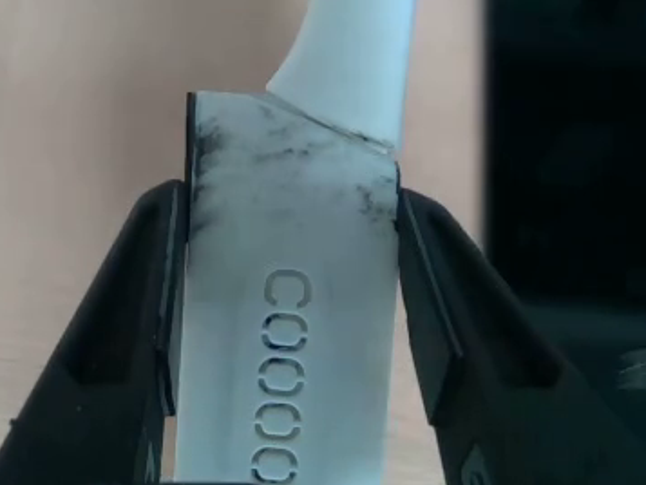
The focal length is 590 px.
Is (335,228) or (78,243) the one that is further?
(78,243)

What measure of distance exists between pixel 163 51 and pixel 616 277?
0.207 metres

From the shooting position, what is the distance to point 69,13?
0.243 metres

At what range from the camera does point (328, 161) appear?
0.134 m

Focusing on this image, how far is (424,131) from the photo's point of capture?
0.253 meters

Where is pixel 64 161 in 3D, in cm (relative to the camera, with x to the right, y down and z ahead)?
(-10.5, -3.3, 22.7)

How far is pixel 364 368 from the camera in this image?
130 mm

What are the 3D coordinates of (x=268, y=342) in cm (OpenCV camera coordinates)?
(-1.2, 2.2, 12.8)

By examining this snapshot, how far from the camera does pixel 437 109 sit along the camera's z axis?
256 millimetres

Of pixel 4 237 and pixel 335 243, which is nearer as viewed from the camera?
pixel 335 243

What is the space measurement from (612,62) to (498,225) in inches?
3.65

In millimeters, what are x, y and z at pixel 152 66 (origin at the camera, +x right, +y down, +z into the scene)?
(-73, -76, 243)

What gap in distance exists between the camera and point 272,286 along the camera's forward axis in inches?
5.09

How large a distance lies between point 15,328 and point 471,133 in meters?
0.198

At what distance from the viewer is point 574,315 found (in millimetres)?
243

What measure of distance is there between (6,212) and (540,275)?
0.212m

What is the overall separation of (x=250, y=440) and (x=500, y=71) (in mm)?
201

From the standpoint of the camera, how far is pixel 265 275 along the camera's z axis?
0.129 m

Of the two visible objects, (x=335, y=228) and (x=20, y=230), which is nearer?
(x=335, y=228)

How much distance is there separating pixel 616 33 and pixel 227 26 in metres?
0.170

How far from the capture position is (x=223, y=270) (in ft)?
0.418
